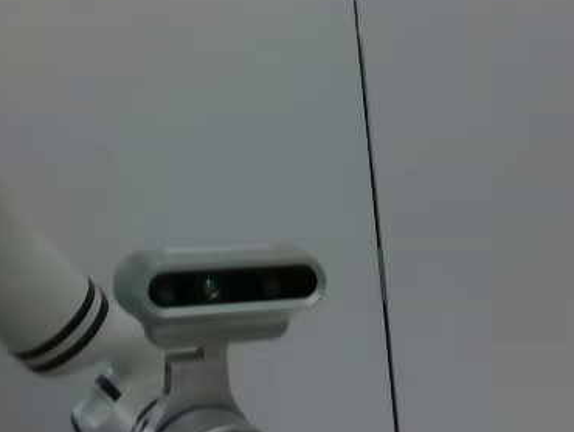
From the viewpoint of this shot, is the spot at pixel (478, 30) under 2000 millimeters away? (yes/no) Yes.
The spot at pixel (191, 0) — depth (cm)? 81.6 centimeters.
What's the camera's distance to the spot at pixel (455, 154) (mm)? 815 millimeters.
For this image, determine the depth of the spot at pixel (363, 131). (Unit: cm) 81.6 centimeters.
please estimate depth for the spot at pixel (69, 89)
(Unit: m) 0.819 meters.
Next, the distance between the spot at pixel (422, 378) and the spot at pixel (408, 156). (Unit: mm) 195 millimeters.
